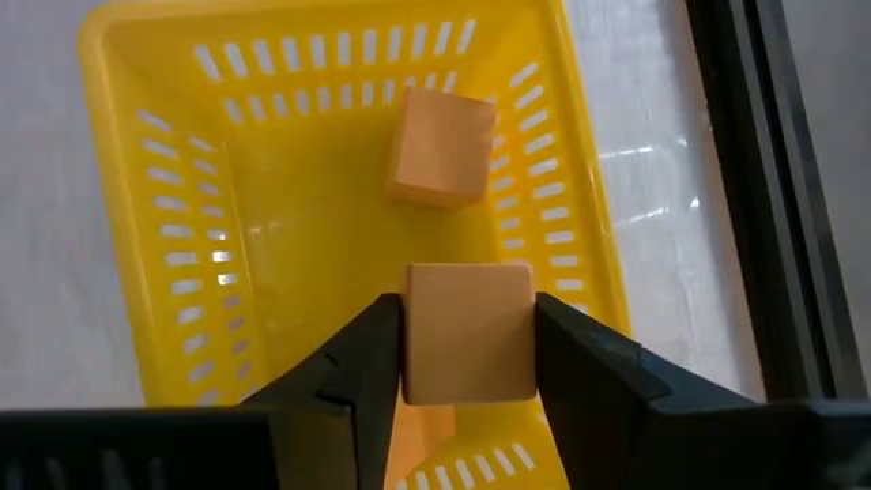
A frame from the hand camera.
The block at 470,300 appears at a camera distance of 9.2 cm.
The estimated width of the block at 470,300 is 2.6 cm.
